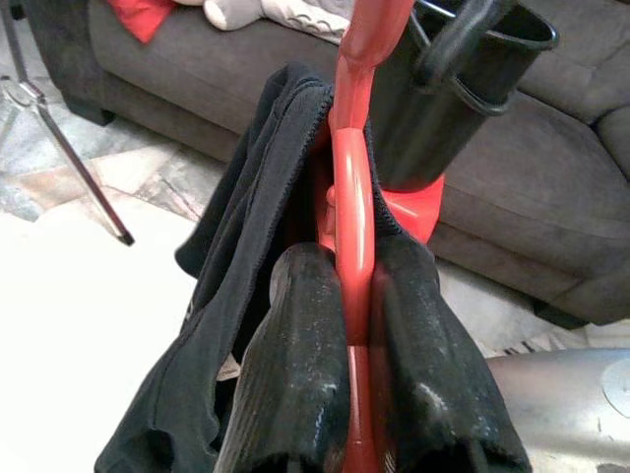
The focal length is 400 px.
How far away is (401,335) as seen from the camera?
62mm

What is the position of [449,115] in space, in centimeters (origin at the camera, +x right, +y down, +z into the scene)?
(17.8, -16.5, 56.2)

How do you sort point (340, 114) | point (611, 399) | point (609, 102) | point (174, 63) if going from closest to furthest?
point (340, 114)
point (611, 399)
point (174, 63)
point (609, 102)

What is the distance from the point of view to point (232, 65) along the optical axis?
0.923 m

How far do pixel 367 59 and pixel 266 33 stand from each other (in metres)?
0.996

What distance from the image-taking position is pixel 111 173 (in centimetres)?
105.7

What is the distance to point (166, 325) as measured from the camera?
0.848 m

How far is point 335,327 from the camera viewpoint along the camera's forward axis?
0.212 ft

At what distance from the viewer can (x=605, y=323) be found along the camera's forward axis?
3.647ft

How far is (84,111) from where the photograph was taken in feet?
3.743

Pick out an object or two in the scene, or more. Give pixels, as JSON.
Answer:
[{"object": "red plastic hanger", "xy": [352, 198]}]

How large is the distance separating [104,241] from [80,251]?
0.180 feet

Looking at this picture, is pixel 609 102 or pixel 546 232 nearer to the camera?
pixel 546 232

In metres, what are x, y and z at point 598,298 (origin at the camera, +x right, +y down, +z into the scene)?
(0.726, 0.173, 1.052)

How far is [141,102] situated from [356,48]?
113.1cm

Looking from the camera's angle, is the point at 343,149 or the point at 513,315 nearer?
the point at 343,149

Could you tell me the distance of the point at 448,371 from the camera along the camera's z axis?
5.7 cm

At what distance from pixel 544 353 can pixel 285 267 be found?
285 mm
